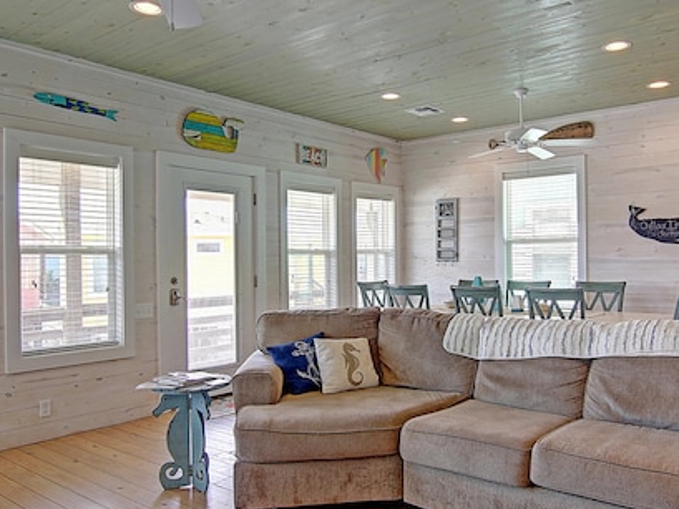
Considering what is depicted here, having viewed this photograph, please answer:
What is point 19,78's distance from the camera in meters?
4.31

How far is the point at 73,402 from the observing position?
453cm

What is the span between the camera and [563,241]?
19.9 ft

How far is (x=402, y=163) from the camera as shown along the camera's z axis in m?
7.43

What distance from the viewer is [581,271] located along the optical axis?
5857 mm

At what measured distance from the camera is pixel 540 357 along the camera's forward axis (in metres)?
3.02

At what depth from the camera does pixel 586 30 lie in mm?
3717

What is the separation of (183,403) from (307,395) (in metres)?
0.65

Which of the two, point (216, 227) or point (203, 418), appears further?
point (216, 227)

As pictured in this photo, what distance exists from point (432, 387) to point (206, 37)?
2654mm

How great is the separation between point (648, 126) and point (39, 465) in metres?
5.58

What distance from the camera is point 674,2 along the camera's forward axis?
3.25 m

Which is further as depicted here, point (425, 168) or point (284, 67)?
point (425, 168)

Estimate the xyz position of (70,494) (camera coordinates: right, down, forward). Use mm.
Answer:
(-1424, 1289, 3360)

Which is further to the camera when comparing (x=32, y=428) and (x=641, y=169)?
(x=641, y=169)

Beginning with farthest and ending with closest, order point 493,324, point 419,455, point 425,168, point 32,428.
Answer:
point 425,168 → point 32,428 → point 493,324 → point 419,455

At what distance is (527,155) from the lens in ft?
20.5

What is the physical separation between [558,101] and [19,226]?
179 inches

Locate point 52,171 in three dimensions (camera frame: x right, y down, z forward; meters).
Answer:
(-2.01, -0.58, 4.48)

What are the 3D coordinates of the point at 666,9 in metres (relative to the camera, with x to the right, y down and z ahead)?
(1.91, -1.44, 3.34)

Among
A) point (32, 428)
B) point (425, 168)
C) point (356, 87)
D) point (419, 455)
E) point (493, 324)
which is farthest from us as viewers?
point (425, 168)

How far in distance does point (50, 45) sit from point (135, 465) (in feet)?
9.26

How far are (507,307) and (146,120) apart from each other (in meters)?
3.35
